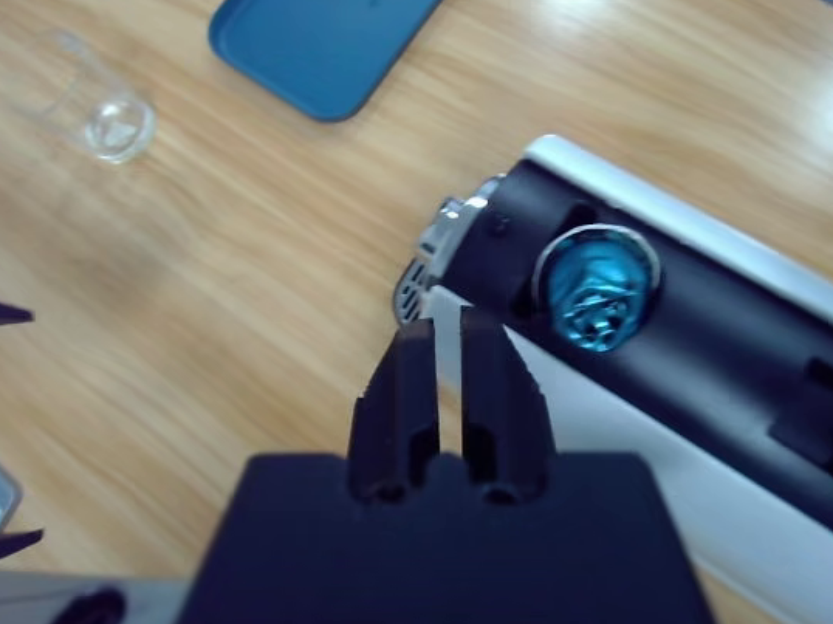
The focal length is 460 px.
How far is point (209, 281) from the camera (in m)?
0.392
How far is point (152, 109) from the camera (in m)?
0.420
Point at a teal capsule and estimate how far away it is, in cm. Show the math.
Pixel: (599, 288)
Opposite edges: (566, 341), (624, 226)
Size in pixels = √((624 - 566)² + (341 - 226)²) = 129 px
Physical size ≈ 3.6 cm
Depth = focal length · physical size / size in pixels = 460 · 3.6 / 129 = 12.8 cm
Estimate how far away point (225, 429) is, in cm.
37.4
